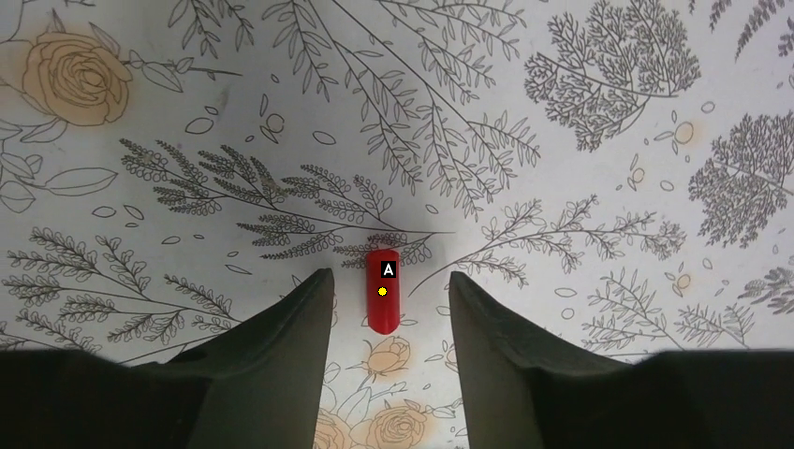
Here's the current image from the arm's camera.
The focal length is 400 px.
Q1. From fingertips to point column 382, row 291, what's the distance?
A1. 7 millimeters

